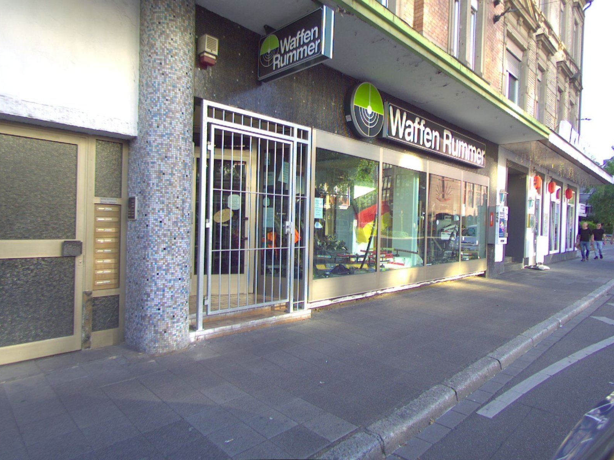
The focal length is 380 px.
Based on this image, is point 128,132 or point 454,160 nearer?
point 128,132

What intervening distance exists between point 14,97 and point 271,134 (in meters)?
2.74

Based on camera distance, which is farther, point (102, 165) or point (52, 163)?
point (102, 165)

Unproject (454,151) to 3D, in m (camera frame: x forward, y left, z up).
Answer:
(8.43, -3.21, 1.65)

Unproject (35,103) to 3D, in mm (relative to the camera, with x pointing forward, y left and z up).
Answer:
(3349, 2471, 1110)

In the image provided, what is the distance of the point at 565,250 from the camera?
17363 mm

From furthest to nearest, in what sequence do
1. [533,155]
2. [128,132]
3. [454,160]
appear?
[533,155] → [454,160] → [128,132]

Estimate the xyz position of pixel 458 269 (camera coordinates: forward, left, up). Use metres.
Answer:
(9.23, -3.59, -0.91)

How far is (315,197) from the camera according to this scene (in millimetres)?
5604

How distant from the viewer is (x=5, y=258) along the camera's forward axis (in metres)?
3.40

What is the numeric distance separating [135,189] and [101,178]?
36cm

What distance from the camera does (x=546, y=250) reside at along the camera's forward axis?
1526 cm

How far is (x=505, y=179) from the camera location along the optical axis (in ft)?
38.3

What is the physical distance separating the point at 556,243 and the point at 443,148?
14.0 m

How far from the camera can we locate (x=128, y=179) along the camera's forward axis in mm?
4196

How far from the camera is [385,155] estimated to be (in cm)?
691

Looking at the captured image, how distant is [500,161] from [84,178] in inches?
433

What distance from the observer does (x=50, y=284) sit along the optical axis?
3.69 m

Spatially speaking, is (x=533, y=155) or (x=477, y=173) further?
(x=533, y=155)

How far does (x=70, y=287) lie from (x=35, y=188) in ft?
3.31

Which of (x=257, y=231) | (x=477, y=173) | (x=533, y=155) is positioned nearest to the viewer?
(x=257, y=231)

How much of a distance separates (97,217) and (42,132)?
942 millimetres

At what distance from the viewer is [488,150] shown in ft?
34.3
